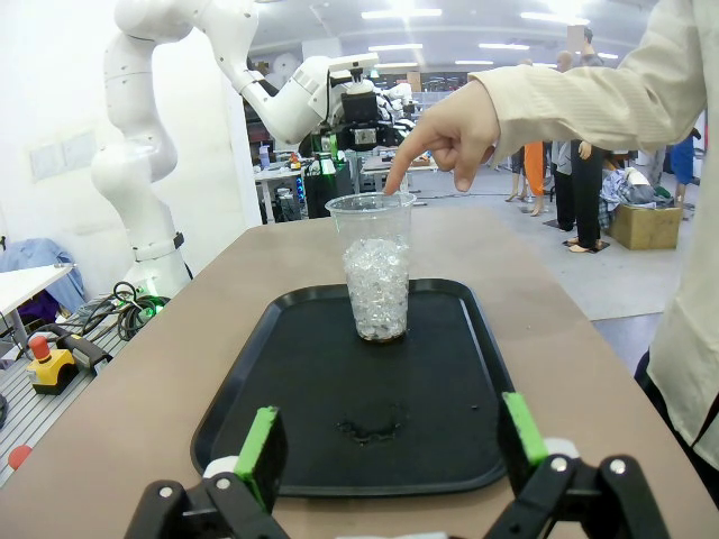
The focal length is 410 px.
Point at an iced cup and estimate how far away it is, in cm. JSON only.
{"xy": [371, 219], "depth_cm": 35.6}
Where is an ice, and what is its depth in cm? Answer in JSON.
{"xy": [375, 263], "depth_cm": 37.5}
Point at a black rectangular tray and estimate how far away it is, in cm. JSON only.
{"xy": [396, 418], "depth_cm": 30.6}
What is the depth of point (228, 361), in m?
0.422
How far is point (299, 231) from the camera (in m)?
0.890
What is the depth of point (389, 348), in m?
0.397
